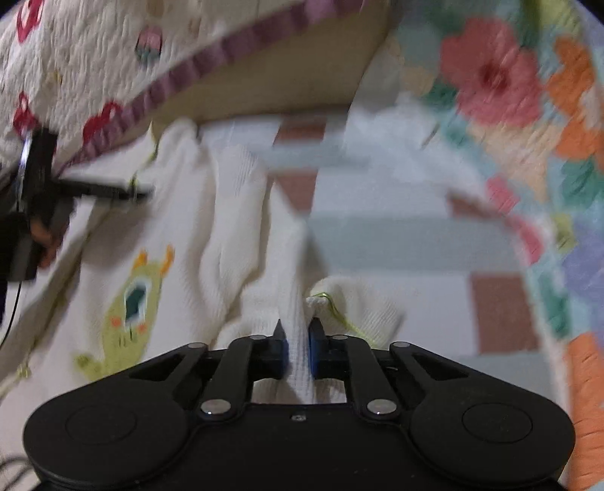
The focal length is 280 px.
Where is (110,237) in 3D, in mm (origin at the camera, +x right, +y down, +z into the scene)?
(-223, -29, 282)

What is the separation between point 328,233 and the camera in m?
0.25

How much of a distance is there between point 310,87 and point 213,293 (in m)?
0.35

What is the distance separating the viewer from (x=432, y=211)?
0.795 feet

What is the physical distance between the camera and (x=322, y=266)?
0.23 meters

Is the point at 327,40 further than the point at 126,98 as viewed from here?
No

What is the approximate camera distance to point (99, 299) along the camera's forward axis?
23.5 centimetres

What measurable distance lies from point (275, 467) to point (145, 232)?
288 mm

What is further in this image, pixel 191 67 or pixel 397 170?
pixel 191 67

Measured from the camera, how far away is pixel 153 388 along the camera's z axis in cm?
6.1

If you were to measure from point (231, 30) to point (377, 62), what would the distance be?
21.5 cm

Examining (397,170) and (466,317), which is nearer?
(466,317)

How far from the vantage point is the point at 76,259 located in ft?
0.90

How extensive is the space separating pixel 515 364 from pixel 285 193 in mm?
265

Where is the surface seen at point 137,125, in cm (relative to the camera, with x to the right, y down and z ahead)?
(-32.4, -27.6, 45.4)

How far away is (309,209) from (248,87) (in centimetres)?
26.8

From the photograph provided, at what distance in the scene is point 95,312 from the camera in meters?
0.23

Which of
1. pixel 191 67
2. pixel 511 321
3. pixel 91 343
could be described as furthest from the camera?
pixel 191 67

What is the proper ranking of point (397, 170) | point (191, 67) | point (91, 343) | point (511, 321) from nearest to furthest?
point (511, 321) < point (91, 343) < point (397, 170) < point (191, 67)

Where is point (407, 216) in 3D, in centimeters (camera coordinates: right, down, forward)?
(10.2, -4.2, 24.4)

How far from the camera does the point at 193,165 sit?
32.4cm

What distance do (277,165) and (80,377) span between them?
1.035ft

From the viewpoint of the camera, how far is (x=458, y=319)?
179 mm
